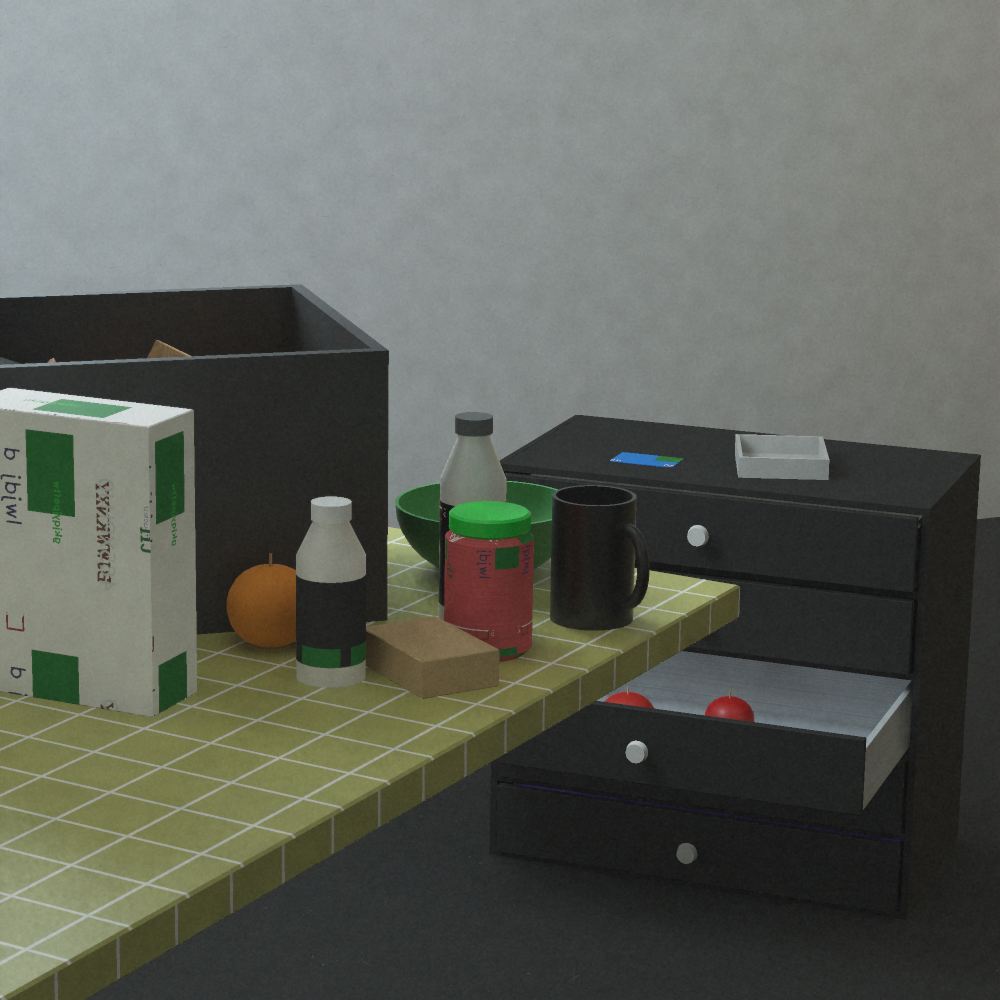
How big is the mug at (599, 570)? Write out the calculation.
Actual size ≈ 12.1 cm
Endpoints: (598, 630), (601, 486)
Size in pixels = √((601 − 598)² + (630 − 486)²) = 144 px
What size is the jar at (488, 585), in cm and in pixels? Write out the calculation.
Actual size ≈ 11.0 cm
Endpoints: (487, 643), (490, 501)
Size in pixels = √((490 − 487)² + (643 − 501)²) = 142 px
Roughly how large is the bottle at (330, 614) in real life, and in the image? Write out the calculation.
Actual size ≈ 14.1 cm
Endpoints: (330, 497), (330, 687)
Size in pixels = 687 − 497 = 190 px
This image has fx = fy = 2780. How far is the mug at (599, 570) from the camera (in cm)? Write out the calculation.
Distance from the camera = focal length × actual size ÷ size in pixels = 2780 × 12.1 ÷ 144 = 233.6 cm
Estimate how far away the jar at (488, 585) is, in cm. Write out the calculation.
Distance from the camera = focal length × actual size ÷ size in pixels = 2780 × 11.0 ÷ 142 = 215.4 cm
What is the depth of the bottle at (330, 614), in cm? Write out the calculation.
Distance from the camera = focal length × actual size ÷ size in pixels = 2780 × 14.1 ÷ 190 = 206.3 cm
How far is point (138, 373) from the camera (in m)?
2.11
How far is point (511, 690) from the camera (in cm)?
205.5
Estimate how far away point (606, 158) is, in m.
5.02
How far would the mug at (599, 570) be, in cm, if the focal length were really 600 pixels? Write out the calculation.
Distance from the camera = focal length × actual size ÷ size in pixels = 600 × 12.1 ÷ 144 = 50.4 cm
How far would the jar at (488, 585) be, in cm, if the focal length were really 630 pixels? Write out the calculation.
Distance from the camera = focal length × actual size ÷ size in pixels = 630 × 11.0 ÷ 142 = 48.8 cm
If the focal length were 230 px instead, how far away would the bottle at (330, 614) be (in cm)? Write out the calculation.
Distance from the camera = focal length × actual size ÷ size in pixels = 230 × 14.1 ÷ 190 = 17.1 cm
